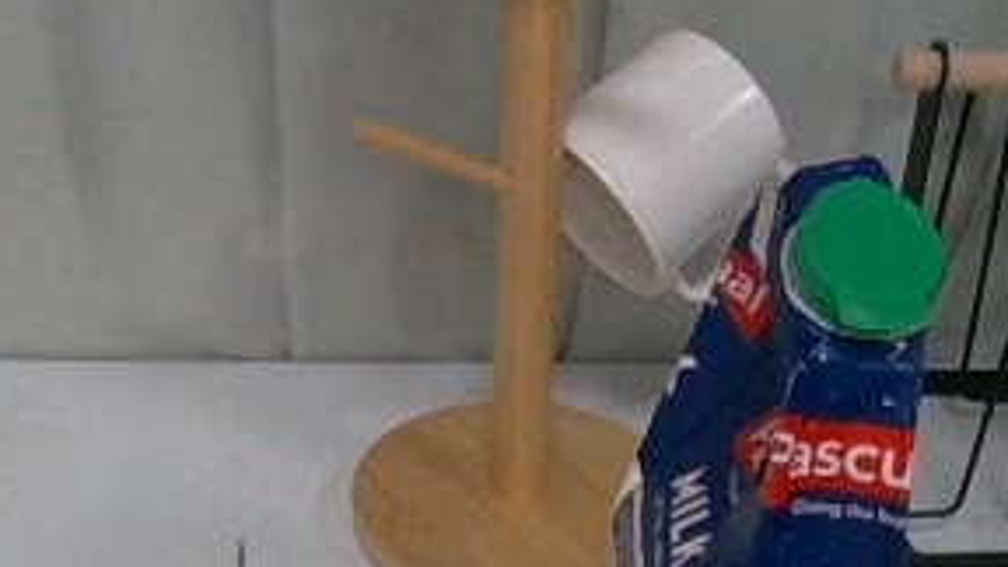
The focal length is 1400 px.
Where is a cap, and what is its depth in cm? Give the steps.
Position in the image: (866, 246)
Edge pixels: (795, 231), (936, 283)
Apparent span = sqrt((936 - 795)^2 + (283 - 231)^2) = 150 px
Actual span: about 3.0 cm
Distance = focal length * actual span / apparent span = 1400 * 3.0 / 150 = 28.0 cm
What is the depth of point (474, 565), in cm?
49.5
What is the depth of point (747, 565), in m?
0.297
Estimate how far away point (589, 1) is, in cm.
51.8
